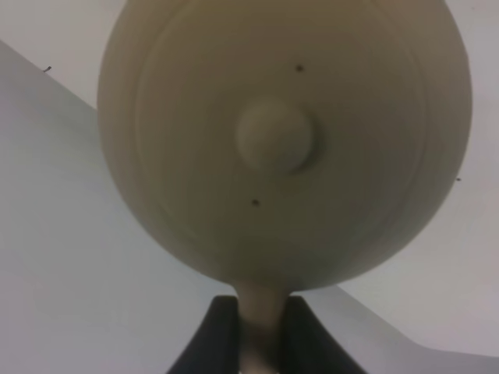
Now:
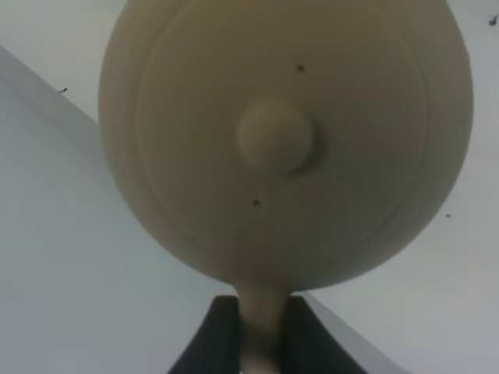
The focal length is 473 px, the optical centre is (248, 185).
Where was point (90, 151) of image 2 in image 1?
[79, 133]
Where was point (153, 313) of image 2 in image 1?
[155, 299]
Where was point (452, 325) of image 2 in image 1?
[466, 296]
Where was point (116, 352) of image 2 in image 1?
[119, 340]
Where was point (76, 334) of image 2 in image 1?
[77, 324]
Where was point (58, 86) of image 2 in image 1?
[40, 65]
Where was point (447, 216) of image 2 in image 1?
[459, 180]
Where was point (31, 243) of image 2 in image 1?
[24, 232]
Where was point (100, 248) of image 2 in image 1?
[97, 234]
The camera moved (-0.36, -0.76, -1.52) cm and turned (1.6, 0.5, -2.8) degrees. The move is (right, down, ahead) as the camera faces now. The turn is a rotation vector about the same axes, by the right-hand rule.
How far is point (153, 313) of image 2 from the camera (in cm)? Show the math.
Same point in image 1: (155, 299)
Lens distortion: small
Without the rotation = (155, 299) rotated by (-1.6, -0.5, 2.8) degrees = (144, 308)
Disparity in x = 144 - 153 = -9 px, too small to triangulate
Estimated depth ≈ 37.8 cm
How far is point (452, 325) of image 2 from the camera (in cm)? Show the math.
Same point in image 1: (466, 296)
Lens distortion: small
Without the rotation = (466, 296) rotated by (-1.6, -0.5, 2.8) degrees = (457, 320)
Disparity in x = 457 - 452 = 5 px, too small to triangulate
Estimated depth ≈ 37.0 cm
